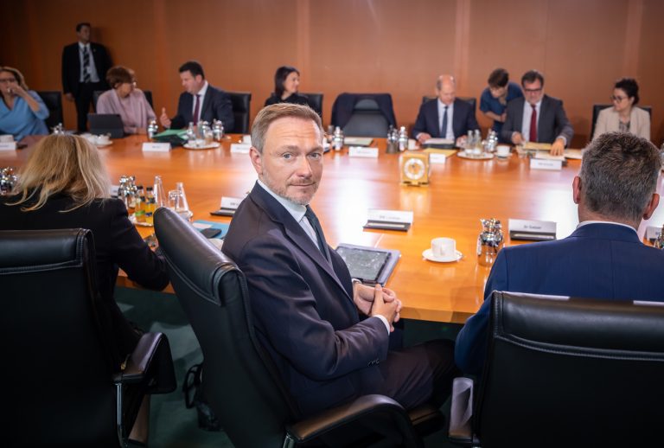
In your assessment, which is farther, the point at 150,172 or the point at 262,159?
the point at 150,172

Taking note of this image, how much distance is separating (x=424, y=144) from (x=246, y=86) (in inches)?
164

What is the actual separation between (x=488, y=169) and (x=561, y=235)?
4.52 ft

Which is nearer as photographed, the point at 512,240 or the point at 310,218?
the point at 310,218

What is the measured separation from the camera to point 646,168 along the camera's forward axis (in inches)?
60.6

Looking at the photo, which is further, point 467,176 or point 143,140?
point 143,140

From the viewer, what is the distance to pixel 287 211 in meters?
1.64

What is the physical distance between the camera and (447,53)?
726 cm

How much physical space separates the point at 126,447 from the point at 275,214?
0.77 metres

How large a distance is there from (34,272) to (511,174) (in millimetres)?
2966

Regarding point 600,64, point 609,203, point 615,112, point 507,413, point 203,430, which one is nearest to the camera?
point 507,413

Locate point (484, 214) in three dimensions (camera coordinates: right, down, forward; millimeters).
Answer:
(726, -47, 2840)

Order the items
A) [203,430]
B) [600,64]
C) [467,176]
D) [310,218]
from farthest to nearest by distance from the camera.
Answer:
[600,64], [467,176], [203,430], [310,218]

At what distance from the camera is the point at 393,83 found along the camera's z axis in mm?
7559

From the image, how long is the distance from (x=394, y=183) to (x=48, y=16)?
7.44 metres

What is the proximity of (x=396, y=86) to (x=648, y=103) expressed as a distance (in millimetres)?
2945

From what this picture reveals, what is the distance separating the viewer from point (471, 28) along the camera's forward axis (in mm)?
7113

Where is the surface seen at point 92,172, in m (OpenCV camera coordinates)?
(-0.81, -0.17, 2.01)

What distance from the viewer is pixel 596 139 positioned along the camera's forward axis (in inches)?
64.6

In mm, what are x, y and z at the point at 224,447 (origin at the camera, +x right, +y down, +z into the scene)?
(-401, 833, 2225)

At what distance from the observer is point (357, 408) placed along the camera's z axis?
4.36 ft

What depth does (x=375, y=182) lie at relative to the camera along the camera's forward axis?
349 cm

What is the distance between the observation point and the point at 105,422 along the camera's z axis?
160 cm
